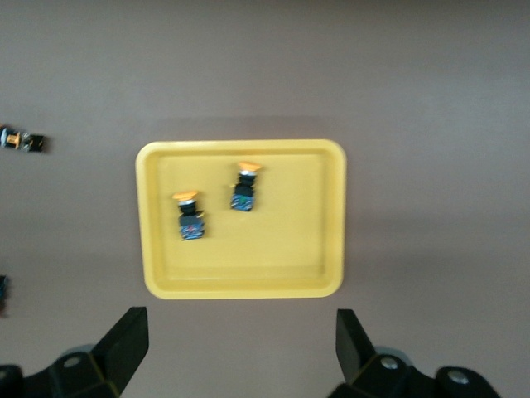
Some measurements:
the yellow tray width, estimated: 13.2 inches.
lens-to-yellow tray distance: 22.0 inches.
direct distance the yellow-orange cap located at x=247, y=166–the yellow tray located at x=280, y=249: 6.1 inches.
